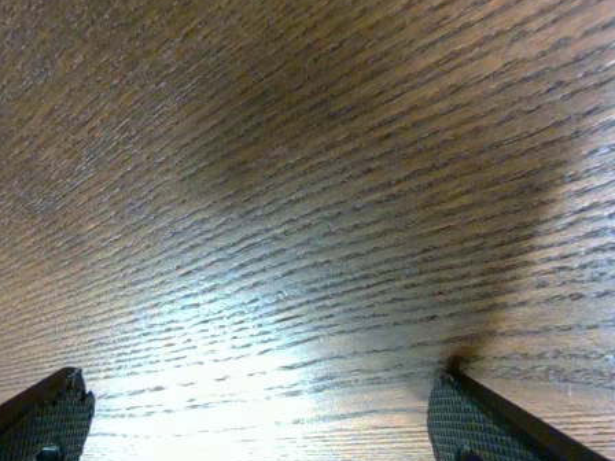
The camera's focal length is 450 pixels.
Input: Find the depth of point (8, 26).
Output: The camera is 3.5 in from point (8, 26).
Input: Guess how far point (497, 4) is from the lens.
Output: The camera is 2.5 in from point (497, 4).
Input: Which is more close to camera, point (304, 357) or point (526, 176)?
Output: Point (526, 176) is in front.
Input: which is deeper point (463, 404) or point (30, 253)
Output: Point (30, 253), I'd say.
